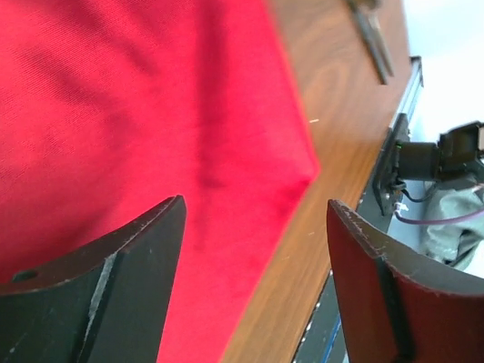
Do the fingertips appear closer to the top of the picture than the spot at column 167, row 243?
Yes.

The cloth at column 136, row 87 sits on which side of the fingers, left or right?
Left, I think.

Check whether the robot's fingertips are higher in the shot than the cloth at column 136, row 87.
No.

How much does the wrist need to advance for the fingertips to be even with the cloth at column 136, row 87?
Roughly 6.1 cm ahead of the tips.

